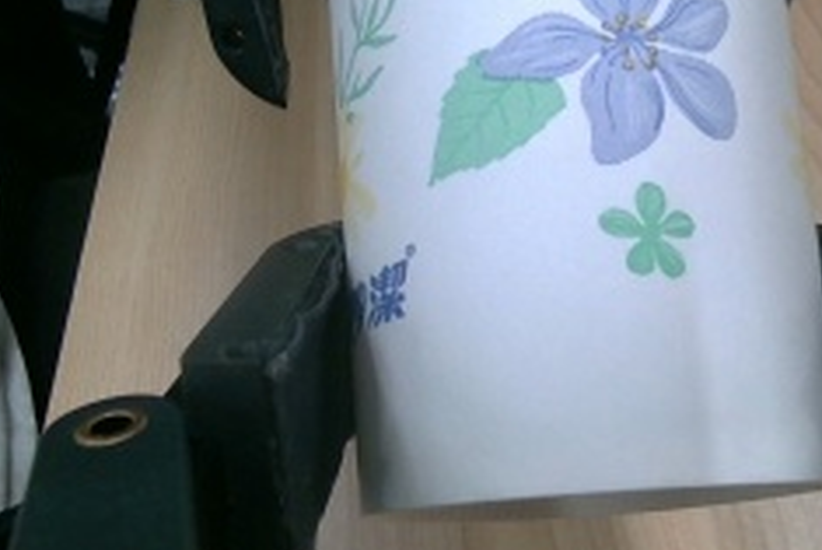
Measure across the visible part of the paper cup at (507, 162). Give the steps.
Actual size ~ 5.0 cm
Edges: (345, 177), (794, 138)
Apparent size = sqrt((794 - 345)**2 + (177 - 138)**2) = 451 px
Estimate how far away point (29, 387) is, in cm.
25.0
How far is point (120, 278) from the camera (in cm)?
23.9
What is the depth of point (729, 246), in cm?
7.4
